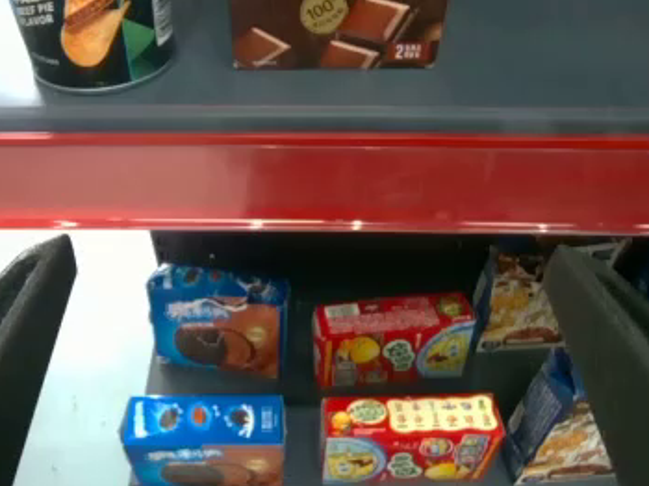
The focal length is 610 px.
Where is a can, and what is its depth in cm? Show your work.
Position in the image: (89, 0)
Endpoints: (19, 24), (169, 24)
Size in the image = 169 − 19 = 150 px
True size ≈ 5.8 cm
Depth = focal length × true size ÷ size in the image = 610 × 5.8 ÷ 150 = 23.6 cm
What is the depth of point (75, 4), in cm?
22.6
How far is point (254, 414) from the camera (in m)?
0.511
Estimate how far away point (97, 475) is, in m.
1.090
